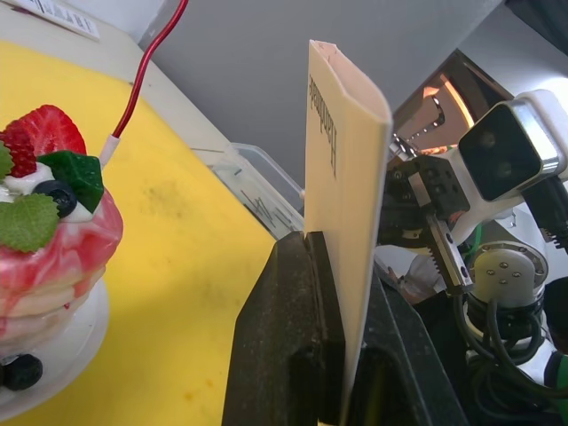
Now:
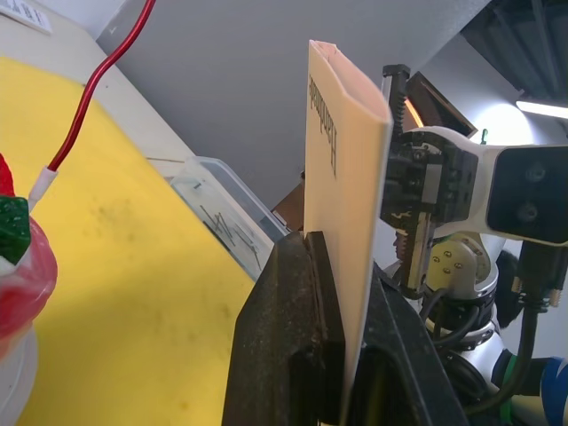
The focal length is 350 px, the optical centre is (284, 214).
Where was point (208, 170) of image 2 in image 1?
[246, 159]
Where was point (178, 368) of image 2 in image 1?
[227, 329]
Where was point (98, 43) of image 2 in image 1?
[139, 46]
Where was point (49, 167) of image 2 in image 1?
[113, 134]
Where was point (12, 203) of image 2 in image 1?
[88, 160]
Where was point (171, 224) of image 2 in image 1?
[215, 206]
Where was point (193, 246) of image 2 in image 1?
[236, 226]
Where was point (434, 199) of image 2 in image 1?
moved
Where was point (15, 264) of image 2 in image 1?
[92, 212]
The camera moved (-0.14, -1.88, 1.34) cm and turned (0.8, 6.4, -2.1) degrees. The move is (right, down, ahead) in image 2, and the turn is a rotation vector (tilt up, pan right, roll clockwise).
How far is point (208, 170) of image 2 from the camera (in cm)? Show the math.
Same point in image 1: (246, 159)
Lens distortion: small
With the camera's turn undone = (246, 159) rotated by (-0.8, -6.4, 2.1) degrees = (208, 161)
Disparity in y = 161 − 170 = -9 px, too small to triangulate
Estimated depth ≈ 47.1 cm
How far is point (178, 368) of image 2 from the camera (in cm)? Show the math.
Same point in image 1: (227, 329)
Lens distortion: small
With the camera's turn undone = (227, 329) rotated by (-0.8, -6.4, 2.1) degrees = (181, 335)
Disparity in y = 335 − 368 = -33 px
Pixels from centre = 335 − 214 = 121 px
Depth = (focal length × move down − pixels from centre × move ahead) / disparity = (350 × (-1.88) − 121 × 1.34) / (-33) = (-658 − 162.14) / (-33) = -820.14 / (-33) = 24.9 cm
